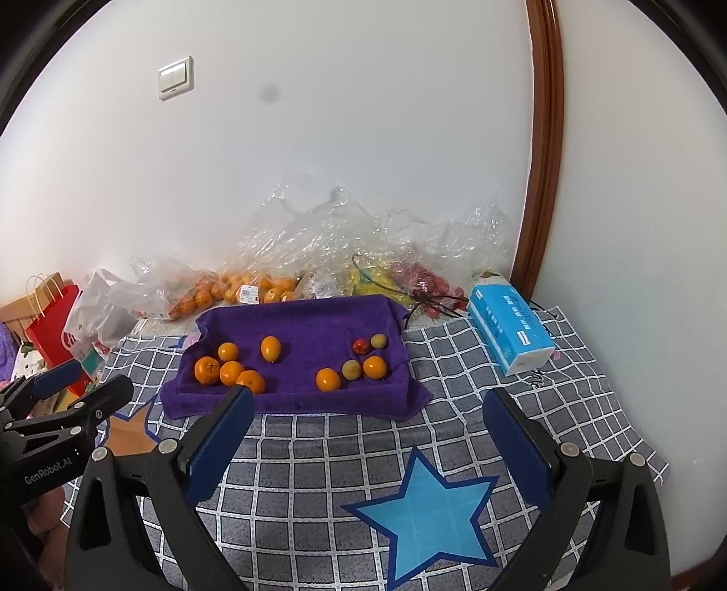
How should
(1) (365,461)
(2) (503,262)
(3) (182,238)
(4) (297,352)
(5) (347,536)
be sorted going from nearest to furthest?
(5) (347,536)
(1) (365,461)
(4) (297,352)
(3) (182,238)
(2) (503,262)

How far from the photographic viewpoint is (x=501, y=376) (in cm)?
38.4

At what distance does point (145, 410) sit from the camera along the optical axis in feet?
1.040

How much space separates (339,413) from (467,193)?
512mm

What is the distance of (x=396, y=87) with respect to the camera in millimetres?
413

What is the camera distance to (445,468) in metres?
0.281

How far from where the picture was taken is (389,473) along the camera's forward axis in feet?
0.921

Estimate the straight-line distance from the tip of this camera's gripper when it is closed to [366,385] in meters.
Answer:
0.262

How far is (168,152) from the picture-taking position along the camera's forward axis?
1.363 ft

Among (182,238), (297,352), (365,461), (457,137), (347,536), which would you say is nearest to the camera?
(347,536)

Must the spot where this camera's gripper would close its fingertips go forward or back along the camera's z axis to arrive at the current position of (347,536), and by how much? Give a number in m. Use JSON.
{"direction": "forward", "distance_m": 0.087}

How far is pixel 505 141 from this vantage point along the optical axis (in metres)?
0.484

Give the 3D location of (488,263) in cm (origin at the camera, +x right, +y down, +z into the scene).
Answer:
(27.8, -10.7, 60.5)

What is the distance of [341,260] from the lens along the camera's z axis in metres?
0.529

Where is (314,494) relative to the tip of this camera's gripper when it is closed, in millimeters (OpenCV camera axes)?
(-61, 170, 129)

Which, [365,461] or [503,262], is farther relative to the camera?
[503,262]

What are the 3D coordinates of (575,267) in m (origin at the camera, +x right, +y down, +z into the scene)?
(0.449, -0.090, 0.485)

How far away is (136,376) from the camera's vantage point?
1.205 ft

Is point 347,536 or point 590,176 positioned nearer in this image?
point 347,536

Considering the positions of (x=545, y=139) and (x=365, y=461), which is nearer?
(x=365, y=461)

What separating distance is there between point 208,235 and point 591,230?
0.823 meters

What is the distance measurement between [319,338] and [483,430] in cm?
29.4

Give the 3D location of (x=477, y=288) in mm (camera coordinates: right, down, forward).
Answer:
(185, -36, 452)

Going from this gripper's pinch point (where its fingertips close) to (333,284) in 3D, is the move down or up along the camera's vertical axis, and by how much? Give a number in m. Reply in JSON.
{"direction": "up", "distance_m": 0.082}

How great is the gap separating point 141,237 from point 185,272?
23.9 cm

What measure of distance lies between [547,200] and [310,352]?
23.82 inches

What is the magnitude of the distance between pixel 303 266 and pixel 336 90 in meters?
0.360
